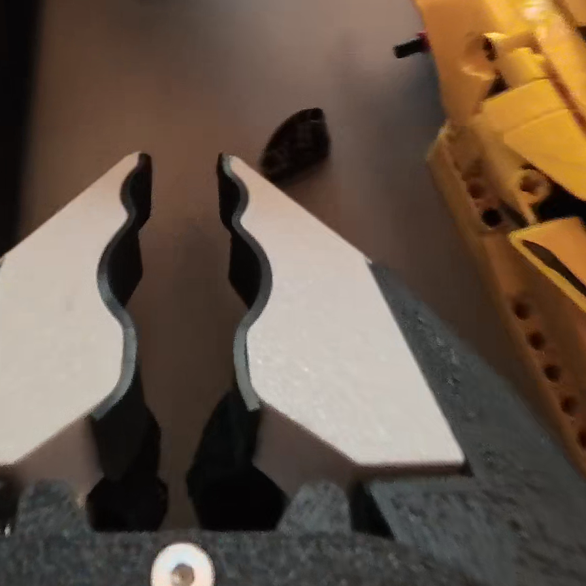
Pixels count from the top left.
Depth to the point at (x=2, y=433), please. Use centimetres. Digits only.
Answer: 6.4
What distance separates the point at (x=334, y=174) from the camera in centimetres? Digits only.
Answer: 16.9
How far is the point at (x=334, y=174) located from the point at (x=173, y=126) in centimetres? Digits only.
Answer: 5.8
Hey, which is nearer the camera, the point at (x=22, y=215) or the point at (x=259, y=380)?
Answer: point at (x=259, y=380)
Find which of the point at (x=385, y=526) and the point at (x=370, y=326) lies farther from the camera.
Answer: point at (x=370, y=326)
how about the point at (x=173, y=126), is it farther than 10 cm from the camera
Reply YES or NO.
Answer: YES
